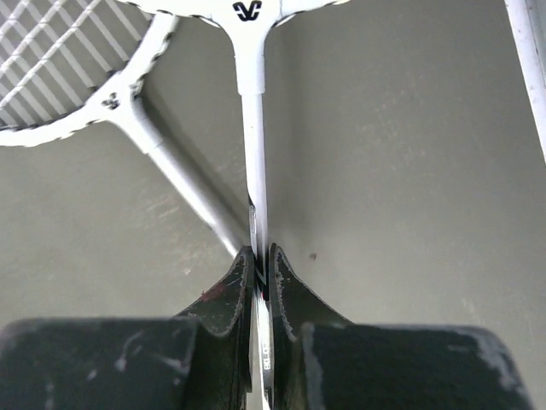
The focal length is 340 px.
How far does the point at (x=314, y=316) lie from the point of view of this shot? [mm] ~77 millimeters
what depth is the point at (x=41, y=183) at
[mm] ~169 millimeters
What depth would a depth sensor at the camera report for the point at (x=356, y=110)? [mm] ~133 millimeters
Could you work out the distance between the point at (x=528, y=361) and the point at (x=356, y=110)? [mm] ~163 millimeters
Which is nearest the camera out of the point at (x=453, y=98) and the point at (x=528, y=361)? the point at (x=453, y=98)
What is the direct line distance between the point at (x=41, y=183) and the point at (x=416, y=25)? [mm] ~185 millimeters
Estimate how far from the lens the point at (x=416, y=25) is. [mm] ~118 millimeters
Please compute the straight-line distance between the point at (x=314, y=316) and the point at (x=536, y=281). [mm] ~137 millimeters
